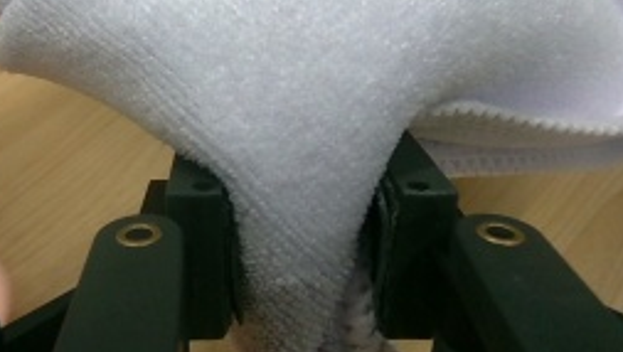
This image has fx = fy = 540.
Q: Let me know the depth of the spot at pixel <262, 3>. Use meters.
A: 0.084 meters
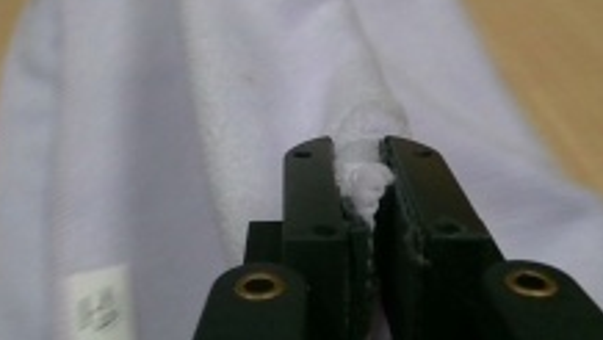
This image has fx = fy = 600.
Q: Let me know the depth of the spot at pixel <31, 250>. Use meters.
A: 0.207 meters
